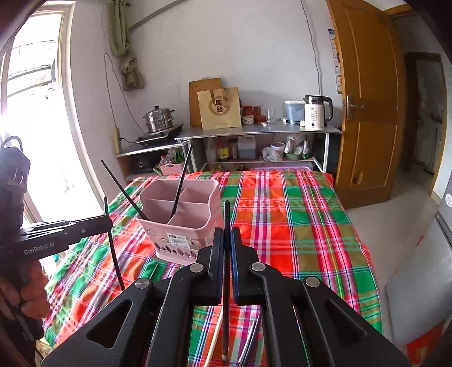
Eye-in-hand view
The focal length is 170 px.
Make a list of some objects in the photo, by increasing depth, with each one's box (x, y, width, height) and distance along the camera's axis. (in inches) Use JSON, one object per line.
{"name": "pink plastic basket", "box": [137, 179, 87, 86], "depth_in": 10.9}
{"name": "electric kettle", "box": [303, 95, 30, 35], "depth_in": 38.2}
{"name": "clear plastic container", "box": [285, 101, 20, 23], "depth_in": 46.2}
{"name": "beige paper bag", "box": [198, 88, 44, 42], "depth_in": 48.2}
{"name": "pink plastic basket", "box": [160, 162, 24, 13], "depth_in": 52.7}
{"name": "wooden cutting board", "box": [189, 78, 33, 48], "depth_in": 53.9}
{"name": "clear plastic container", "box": [271, 142, 14, 16], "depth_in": 56.0}
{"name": "clear plastic container", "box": [237, 135, 20, 25], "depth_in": 57.9}
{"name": "clear plastic container", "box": [228, 138, 10, 22], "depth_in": 59.3}
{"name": "clear plastic container", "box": [206, 137, 11, 27], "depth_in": 60.2}

